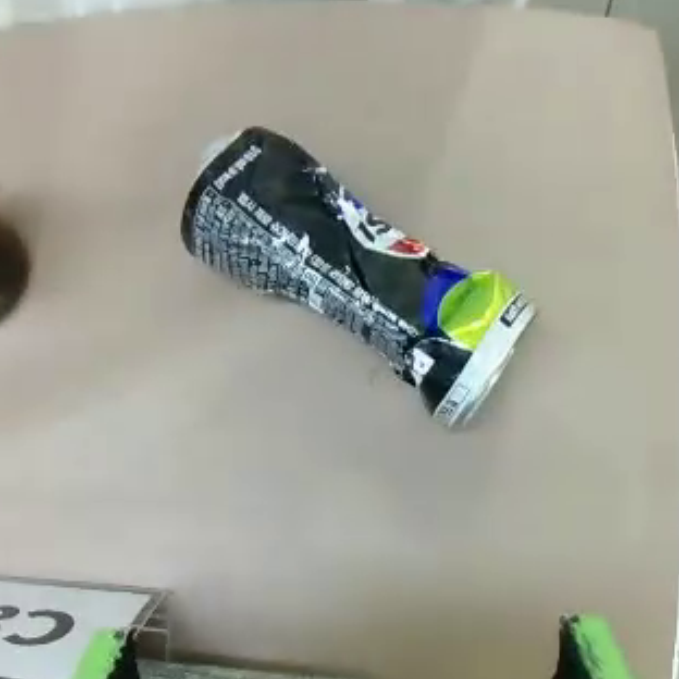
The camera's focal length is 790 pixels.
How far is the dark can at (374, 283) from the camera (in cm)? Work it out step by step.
Actual size ≈ 12.5 cm
Opposite edges: (203, 168), (502, 370)
Size in the image = √((502 - 203)² + (370 - 168)²) = 361 px
Depth = focal length × actual size / size in the image = 790 × 12.5 / 361 = 27.4 cm
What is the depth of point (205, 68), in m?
0.33
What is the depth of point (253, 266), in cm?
27.8
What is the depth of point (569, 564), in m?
0.29
